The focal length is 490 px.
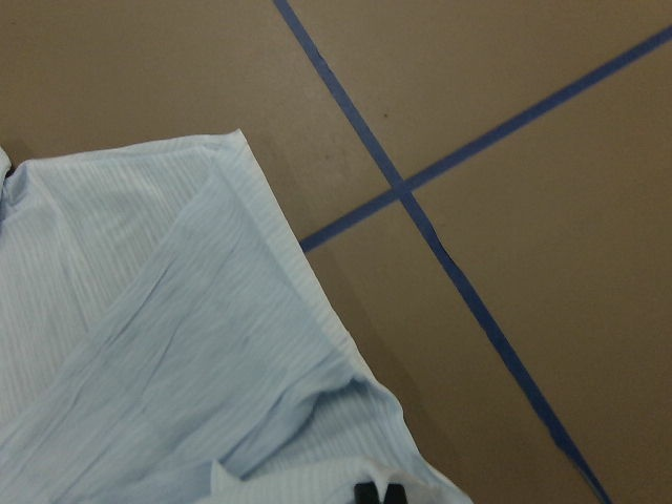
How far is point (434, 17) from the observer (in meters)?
0.39

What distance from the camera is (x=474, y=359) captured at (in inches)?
12.60

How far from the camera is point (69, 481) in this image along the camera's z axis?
324 millimetres

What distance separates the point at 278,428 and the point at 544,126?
28.5 centimetres

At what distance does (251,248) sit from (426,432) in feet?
0.56

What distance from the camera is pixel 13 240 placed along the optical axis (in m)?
0.38

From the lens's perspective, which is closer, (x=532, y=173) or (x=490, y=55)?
(x=532, y=173)

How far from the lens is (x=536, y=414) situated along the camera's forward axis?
30.7 cm

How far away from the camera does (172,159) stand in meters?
0.38

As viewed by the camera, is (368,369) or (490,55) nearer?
(368,369)

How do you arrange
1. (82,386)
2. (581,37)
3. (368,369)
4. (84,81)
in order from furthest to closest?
1. (84,81)
2. (581,37)
3. (82,386)
4. (368,369)

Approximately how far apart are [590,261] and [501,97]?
0.14 m

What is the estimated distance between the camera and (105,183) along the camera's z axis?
384mm

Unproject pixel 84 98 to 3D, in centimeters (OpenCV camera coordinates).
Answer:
(-21.4, -12.9, 41.0)

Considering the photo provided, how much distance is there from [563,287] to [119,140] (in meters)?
0.35

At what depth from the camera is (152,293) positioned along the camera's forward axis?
353 mm

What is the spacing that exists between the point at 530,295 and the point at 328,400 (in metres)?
0.15

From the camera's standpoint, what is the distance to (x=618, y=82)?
0.36 metres

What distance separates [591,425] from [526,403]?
0.04 meters

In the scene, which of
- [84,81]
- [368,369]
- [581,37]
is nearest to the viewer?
[368,369]

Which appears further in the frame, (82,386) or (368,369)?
(82,386)

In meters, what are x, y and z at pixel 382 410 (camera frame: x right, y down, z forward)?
(0.029, 0.101, 0.307)

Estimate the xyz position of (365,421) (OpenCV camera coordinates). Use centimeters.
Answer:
(1.8, 10.9, 30.9)
